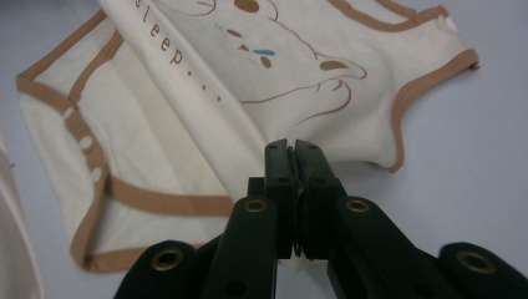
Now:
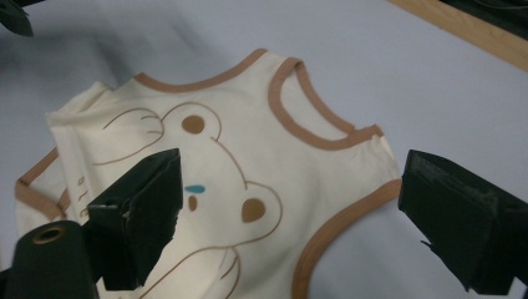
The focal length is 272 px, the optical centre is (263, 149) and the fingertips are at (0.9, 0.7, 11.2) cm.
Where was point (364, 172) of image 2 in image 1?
[435, 46]
